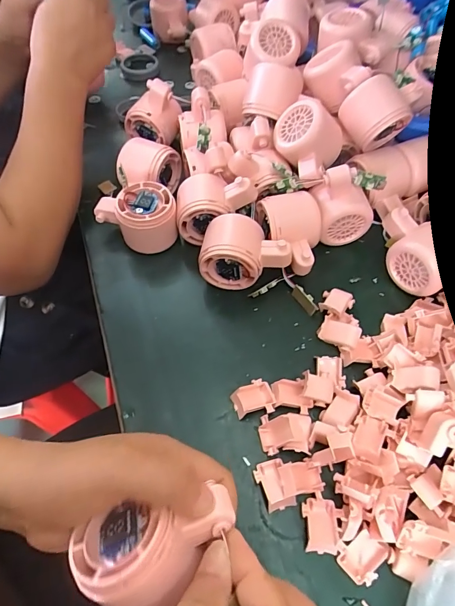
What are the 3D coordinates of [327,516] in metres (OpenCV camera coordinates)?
(0.070, 0.150, 0.274)

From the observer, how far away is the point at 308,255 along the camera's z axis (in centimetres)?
35.9

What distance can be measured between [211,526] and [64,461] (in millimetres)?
86

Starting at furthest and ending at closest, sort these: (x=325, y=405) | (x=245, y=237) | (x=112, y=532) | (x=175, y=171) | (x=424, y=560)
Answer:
(x=175, y=171), (x=245, y=237), (x=325, y=405), (x=424, y=560), (x=112, y=532)

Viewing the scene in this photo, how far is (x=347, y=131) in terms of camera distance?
1.361 feet

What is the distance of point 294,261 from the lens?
363mm

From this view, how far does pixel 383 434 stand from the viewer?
0.293m

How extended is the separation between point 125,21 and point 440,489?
0.804 metres

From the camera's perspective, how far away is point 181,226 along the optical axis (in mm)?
390

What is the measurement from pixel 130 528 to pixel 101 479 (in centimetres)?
3.2

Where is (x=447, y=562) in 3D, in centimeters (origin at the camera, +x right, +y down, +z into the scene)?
(13.5, 15.9, 23.9)

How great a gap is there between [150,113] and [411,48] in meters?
0.308

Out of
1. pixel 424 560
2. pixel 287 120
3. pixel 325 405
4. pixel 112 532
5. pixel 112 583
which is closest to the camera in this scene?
pixel 112 583

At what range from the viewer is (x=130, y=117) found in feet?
1.506

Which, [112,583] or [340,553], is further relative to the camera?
[340,553]

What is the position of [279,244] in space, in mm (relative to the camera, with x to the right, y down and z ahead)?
(48, -53, 356)

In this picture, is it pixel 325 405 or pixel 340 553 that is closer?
pixel 340 553

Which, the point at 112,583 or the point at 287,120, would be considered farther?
the point at 287,120

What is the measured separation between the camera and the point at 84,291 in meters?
0.575

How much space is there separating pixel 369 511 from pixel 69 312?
1.523 ft

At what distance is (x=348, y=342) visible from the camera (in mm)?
338

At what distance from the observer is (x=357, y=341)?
33.9 centimetres

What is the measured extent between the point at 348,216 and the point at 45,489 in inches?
12.80
